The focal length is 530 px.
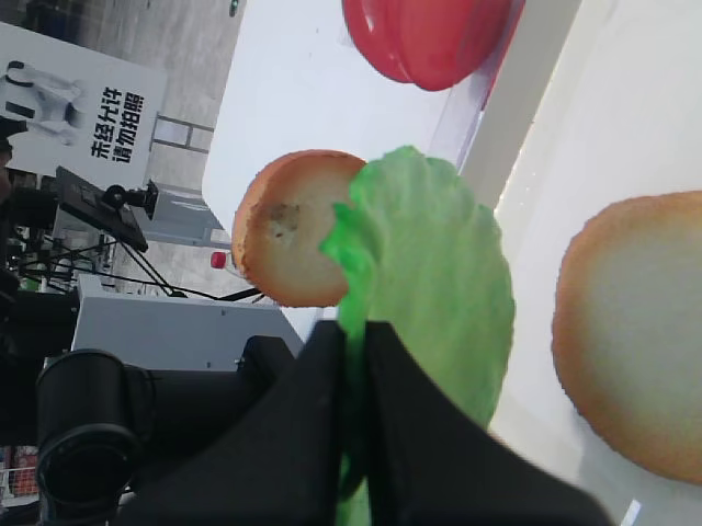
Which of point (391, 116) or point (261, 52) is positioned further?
point (261, 52)

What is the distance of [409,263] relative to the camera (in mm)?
135

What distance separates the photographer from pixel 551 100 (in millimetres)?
249

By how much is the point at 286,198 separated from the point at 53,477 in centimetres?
22.6

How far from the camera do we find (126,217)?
42.83 inches

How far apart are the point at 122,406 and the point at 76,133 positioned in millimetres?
2224

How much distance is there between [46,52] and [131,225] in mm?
1525

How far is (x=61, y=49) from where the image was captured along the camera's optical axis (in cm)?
217.5

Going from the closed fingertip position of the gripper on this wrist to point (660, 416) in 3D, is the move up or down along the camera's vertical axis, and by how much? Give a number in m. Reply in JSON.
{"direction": "down", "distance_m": 0.031}

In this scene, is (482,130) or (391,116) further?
(391,116)

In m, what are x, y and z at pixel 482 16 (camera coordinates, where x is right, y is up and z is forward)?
(0.062, 0.110, 0.259)

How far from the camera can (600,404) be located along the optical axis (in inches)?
7.56

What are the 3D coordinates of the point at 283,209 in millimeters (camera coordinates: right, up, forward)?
(-37, 19, 282)

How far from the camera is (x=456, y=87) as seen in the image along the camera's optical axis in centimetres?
30.3

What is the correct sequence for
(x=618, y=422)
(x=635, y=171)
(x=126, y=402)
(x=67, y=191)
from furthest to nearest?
(x=67, y=191) > (x=126, y=402) > (x=635, y=171) > (x=618, y=422)

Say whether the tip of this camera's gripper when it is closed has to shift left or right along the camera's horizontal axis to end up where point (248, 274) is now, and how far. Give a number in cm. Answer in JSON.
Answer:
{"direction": "left", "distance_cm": 5.6}

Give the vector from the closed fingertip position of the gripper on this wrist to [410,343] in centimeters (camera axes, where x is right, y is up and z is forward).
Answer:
(1.4, 0.1, 0.8)

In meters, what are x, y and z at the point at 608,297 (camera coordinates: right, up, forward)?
(0.092, -0.019, 0.195)

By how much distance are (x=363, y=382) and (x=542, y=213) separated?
16.9cm

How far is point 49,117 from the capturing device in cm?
220.4

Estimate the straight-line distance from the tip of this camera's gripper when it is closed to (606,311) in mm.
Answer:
116

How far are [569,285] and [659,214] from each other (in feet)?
0.13

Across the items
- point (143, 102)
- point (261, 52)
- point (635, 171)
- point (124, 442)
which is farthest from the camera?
point (143, 102)

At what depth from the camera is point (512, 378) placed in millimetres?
248

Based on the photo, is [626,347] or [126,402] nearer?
[626,347]

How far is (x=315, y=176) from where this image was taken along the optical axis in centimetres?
28.7

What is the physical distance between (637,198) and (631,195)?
0.02 m
